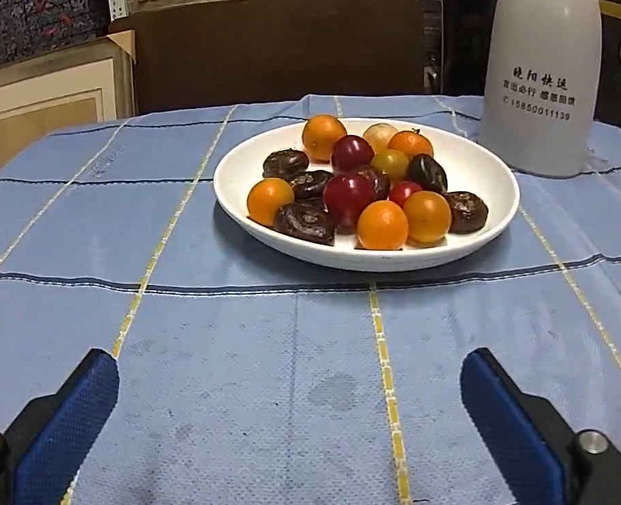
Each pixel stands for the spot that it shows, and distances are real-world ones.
The Euclidean distance from the point at x=579, y=199 to the point at x=318, y=10 measures 0.917 m.
The camera is separated from the point at x=172, y=168 by 0.439 m.
Relative to the camera, the point at x=579, y=199 sits at a depth of 0.374 m.
Of the point at x=5, y=409 and the point at x=35, y=286, the one in front from the camera's view is the point at x=5, y=409.
